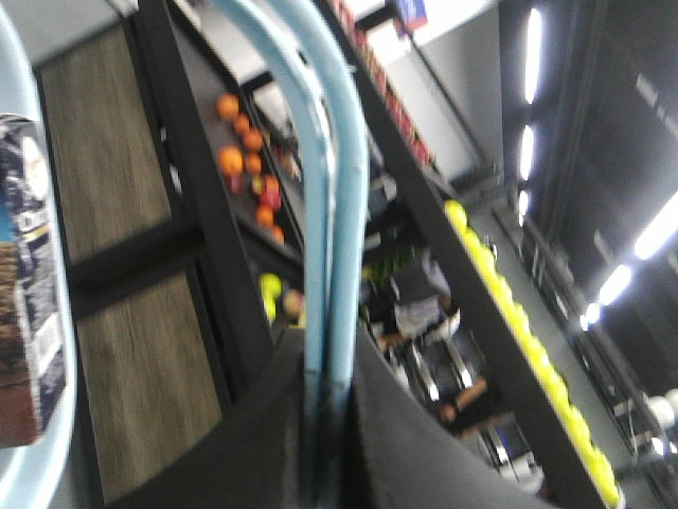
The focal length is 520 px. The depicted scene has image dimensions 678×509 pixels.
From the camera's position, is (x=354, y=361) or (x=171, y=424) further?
(x=171, y=424)

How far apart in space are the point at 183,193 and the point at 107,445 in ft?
2.486

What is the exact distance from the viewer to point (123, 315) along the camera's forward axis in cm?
161.2

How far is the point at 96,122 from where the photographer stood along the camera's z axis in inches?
74.40

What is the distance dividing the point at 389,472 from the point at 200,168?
163.1 cm

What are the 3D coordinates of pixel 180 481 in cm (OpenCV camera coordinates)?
(-1.7, 3.0, 6.3)

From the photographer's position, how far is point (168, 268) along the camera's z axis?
1.628 m

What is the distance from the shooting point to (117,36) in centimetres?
201.2

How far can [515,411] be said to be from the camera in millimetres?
1129

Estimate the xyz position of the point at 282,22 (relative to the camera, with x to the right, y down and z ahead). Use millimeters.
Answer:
(-7, -33, 84)

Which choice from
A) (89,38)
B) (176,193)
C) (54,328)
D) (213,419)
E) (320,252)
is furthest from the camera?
(89,38)

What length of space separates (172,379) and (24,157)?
141.2 centimetres

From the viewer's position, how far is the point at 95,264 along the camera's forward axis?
1.666 meters

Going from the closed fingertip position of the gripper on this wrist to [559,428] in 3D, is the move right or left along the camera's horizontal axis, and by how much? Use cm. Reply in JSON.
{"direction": "right", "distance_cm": 67.8}

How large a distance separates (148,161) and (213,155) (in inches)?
10.30

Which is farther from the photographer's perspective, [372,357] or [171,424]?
[171,424]

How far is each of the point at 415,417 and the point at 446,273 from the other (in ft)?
4.874

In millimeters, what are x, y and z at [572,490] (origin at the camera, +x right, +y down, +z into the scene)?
(656, 688, 1405)

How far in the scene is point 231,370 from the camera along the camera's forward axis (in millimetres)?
1442

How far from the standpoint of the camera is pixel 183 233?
162.9 centimetres

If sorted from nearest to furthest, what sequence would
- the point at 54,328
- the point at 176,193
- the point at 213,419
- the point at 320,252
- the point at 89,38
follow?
the point at 320,252
the point at 54,328
the point at 213,419
the point at 176,193
the point at 89,38

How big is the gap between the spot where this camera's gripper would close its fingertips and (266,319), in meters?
1.327

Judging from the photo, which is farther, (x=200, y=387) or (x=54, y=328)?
(x=200, y=387)

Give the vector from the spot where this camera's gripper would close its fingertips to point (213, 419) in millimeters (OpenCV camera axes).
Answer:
(-305, 475, 1300)

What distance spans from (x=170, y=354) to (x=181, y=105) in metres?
0.789

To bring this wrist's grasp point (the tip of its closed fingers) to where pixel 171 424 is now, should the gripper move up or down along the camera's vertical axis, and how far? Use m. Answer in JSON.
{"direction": "down", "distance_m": 0.498}

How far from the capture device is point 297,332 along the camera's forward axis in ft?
0.373
